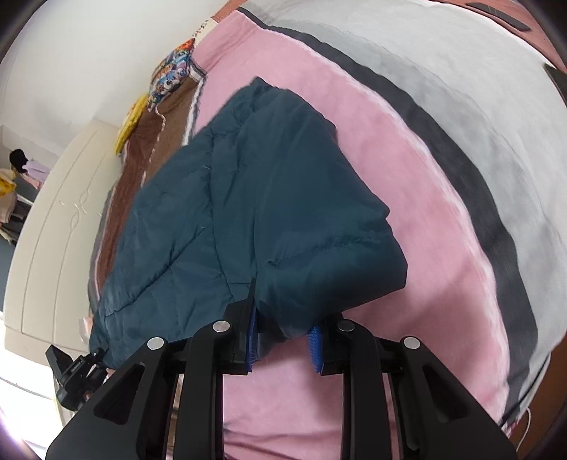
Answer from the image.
Distance of pixel <416, 261> from the lens? roughly 5.3in
Let me know the depth of pixel <391, 321>. roughly 5.1in
Between pixel <391, 321> and pixel <416, 261>, how far is it? roughly 1.8in
Please report the distance between the lens and pixel <421, 203>. roughly 5.8in
